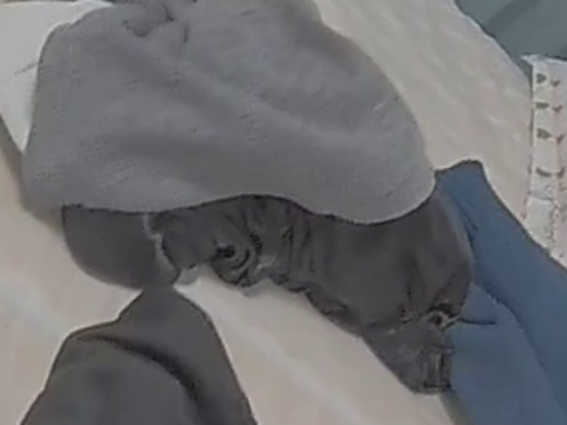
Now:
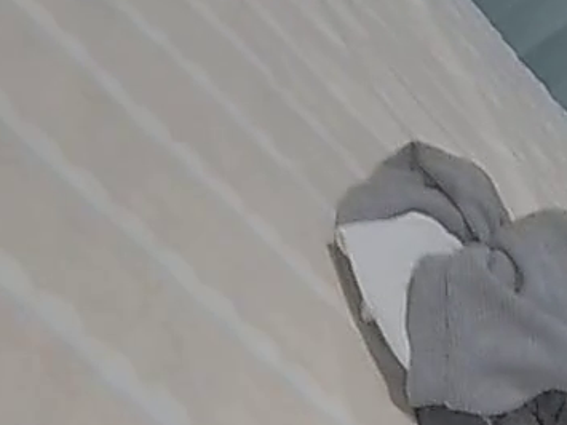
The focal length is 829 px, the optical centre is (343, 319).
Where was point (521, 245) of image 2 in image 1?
[203, 10]
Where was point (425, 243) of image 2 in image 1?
[80, 19]
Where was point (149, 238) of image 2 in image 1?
out of view
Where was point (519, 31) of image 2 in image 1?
out of view
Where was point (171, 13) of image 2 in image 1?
out of view
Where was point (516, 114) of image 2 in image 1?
out of view
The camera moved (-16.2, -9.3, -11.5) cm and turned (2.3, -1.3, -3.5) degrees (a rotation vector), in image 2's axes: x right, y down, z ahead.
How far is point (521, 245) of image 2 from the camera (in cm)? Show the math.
Same point in image 1: (203, 10)
Lens distortion: too large to triangulate
Estimated depth: about 51.2 cm
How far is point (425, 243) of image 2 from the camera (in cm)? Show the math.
Same point in image 1: (80, 19)
Lens distortion: too large to triangulate
Estimated depth: about 50.8 cm
